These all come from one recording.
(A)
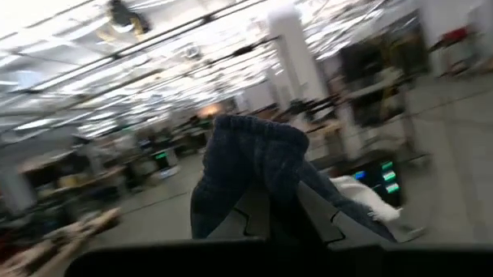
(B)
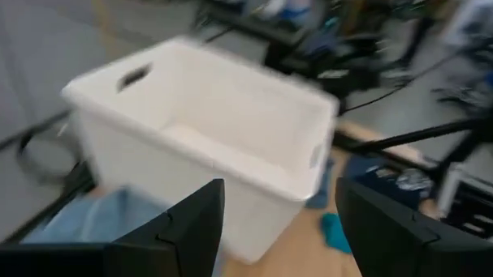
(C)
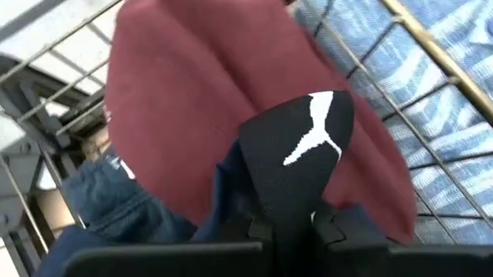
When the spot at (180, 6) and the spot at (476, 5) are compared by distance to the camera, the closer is the spot at (180, 6).
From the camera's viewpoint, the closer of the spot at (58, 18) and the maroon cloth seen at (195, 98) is the maroon cloth seen at (195, 98).
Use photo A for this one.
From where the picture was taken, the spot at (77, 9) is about 11.7 feet away.
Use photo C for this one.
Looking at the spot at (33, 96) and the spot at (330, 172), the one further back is the spot at (33, 96).
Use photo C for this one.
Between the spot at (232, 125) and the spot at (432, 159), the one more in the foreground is the spot at (232, 125).
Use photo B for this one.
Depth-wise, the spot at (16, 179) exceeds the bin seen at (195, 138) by 2.6 feet.
